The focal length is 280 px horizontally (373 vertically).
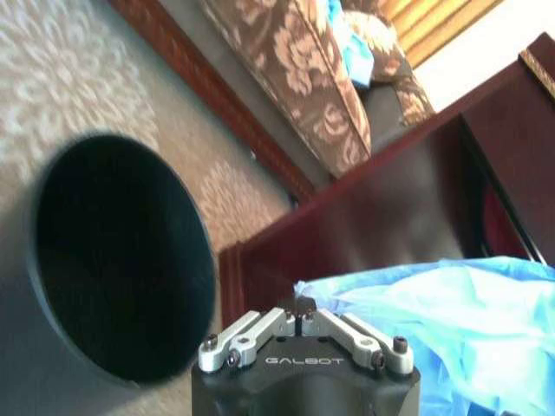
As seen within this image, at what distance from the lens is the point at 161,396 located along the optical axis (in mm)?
533

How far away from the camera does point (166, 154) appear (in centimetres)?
77.2

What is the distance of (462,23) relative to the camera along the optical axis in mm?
2681

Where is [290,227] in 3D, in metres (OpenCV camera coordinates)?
(0.025, 0.034, 0.736)

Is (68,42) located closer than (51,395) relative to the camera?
No

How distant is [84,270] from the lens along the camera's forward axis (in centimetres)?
45.2

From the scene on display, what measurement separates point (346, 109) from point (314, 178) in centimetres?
35.5

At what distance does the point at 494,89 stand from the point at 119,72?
86.3 cm

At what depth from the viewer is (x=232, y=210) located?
0.95 metres

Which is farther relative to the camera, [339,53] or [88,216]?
[339,53]

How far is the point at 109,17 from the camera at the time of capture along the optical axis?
73.4 cm

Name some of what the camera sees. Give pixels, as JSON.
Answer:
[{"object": "bag", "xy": [443, 321]}]

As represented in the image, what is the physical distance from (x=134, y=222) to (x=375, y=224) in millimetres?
504

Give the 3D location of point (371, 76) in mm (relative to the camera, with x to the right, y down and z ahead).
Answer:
(379, -420, 1181)

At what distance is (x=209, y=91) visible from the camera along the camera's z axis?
855 mm

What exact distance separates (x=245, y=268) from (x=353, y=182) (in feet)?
1.09

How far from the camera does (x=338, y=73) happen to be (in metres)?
0.88

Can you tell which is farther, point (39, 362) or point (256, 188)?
point (256, 188)
